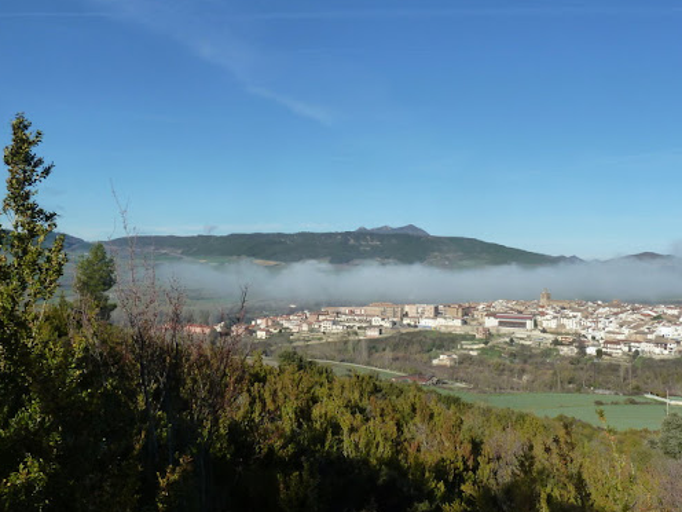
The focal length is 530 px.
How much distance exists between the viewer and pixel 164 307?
7.36 metres

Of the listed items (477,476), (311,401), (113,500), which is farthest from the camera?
(311,401)

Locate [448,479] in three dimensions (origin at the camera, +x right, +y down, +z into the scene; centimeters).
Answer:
(217, 449, 1042)

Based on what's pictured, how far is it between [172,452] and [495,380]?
43616 millimetres

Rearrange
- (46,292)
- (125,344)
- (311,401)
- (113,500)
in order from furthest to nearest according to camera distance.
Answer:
1. (311,401)
2. (125,344)
3. (46,292)
4. (113,500)

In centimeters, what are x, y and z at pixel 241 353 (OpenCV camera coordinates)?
(-161, 159, 872)

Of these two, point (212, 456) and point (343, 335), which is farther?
point (343, 335)

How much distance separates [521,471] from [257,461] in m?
4.79

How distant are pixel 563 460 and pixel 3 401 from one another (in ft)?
32.2

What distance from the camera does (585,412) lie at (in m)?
32.5

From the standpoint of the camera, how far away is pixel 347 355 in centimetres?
5267

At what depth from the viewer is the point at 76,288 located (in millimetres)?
13596

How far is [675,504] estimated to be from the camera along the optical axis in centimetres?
849

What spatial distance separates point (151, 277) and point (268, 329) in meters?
49.3

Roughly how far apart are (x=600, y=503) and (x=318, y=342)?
176ft

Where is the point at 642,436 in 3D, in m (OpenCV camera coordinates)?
(14.30, 8.58, 24.06)

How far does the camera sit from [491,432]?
15.5m

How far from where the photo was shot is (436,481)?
9946mm

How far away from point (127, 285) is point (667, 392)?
44.1 metres

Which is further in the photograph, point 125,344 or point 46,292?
point 125,344

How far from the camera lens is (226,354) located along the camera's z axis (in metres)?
7.55

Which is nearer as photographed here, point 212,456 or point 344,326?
point 212,456

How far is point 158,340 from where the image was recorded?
715cm
